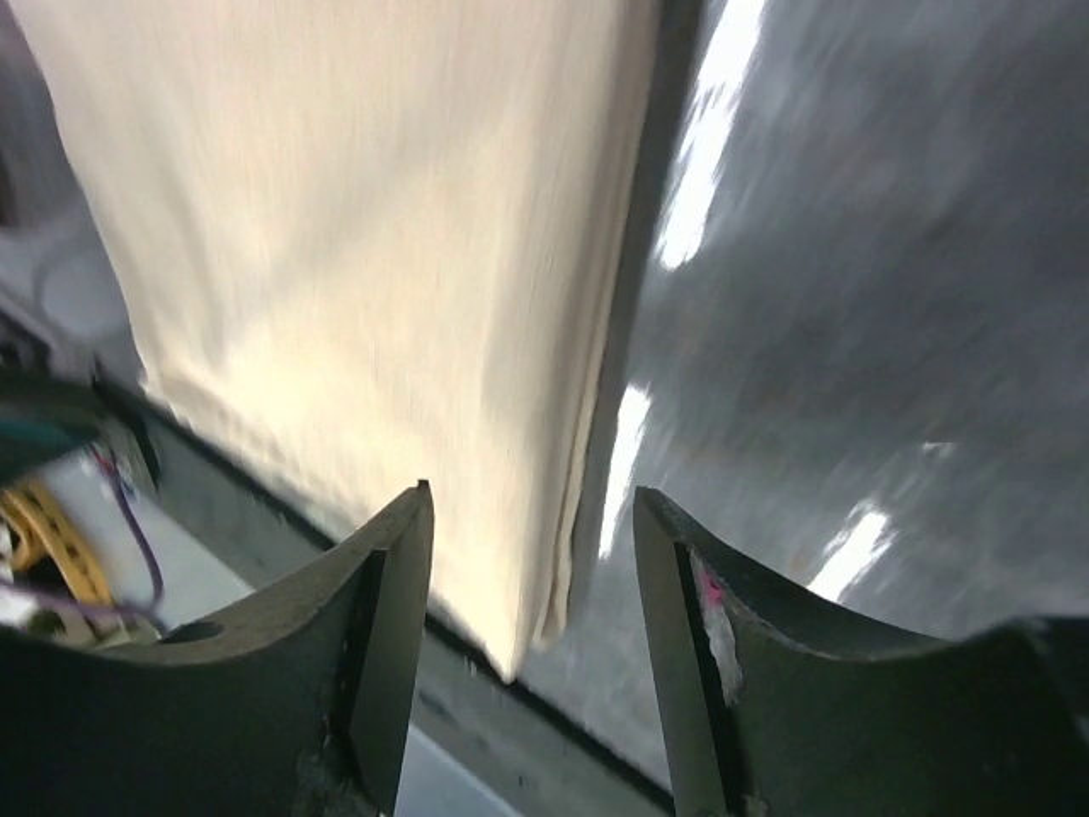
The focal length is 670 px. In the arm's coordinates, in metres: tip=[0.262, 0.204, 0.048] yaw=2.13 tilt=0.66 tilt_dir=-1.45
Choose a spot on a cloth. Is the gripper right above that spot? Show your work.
Cloth: pixel (361, 203)
Spot straight below the gripper: (619, 418)
Gap right in the picture ≈ -0.085 m
Gap up in the picture ≈ 0.043 m
Picture right, in the arm's axes = (cos(yaw), sin(yaw)) = (cos(2.13), sin(2.13)) = (-0.531, 0.848)
Picture up, in the arm's axes = (-sin(yaw), cos(yaw)) = (-0.848, -0.531)
Move = gap right · picture right + gap up · picture up = -0.085 · (-0.531, 0.848) + 0.043 · (-0.848, -0.531) = (0.009, -0.095) m
New position = tip + move = (0.262, 0.204) + (0.009, -0.095) = (0.271, 0.109) m
Length of the move = √(0.009² + (-0.095)²) = 0.095 m
Lined up (within 0.02 m)? 0.095 ≥ 0.02, so no
